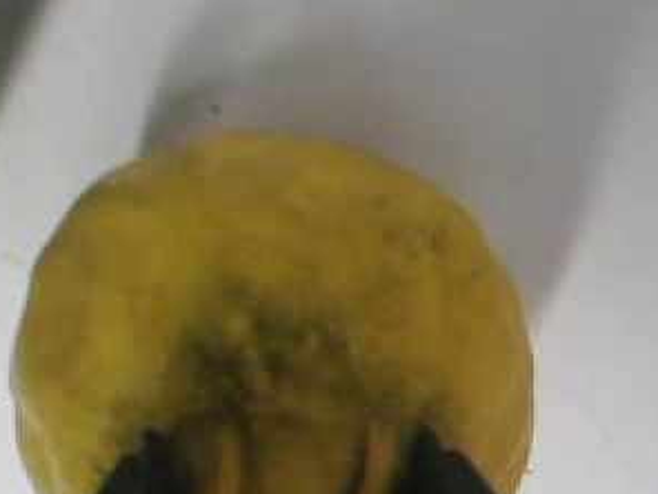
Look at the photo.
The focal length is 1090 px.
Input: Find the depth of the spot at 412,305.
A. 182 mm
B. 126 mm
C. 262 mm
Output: B.
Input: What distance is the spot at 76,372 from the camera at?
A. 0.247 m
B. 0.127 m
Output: B.
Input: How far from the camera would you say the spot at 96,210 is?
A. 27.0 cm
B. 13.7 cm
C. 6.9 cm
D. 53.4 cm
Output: B.
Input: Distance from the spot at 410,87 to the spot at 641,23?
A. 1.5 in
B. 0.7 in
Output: A.
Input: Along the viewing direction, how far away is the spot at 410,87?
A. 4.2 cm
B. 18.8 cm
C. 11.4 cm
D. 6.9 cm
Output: B.
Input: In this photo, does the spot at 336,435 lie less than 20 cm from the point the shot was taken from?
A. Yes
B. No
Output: A.
